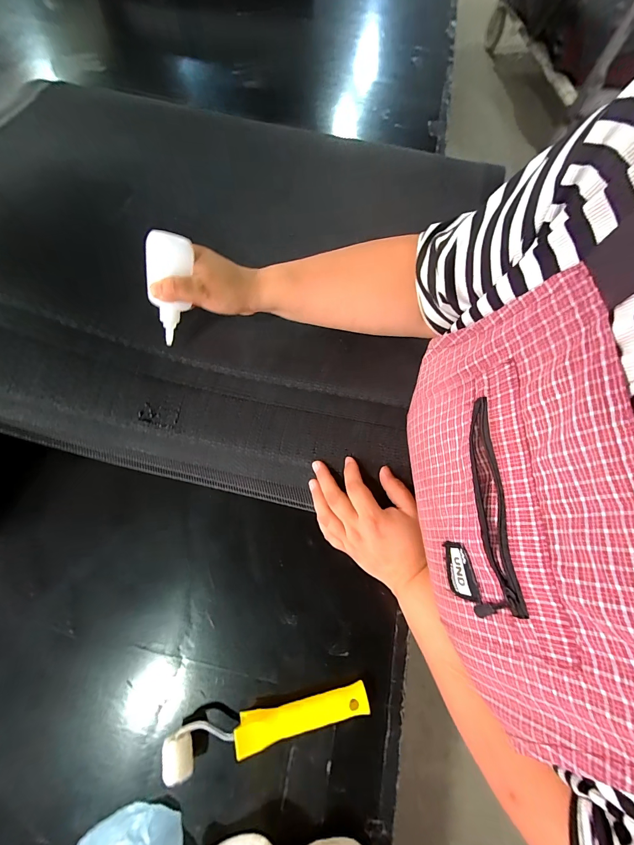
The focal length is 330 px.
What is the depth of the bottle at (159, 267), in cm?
36.9
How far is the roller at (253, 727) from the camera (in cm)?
32.3
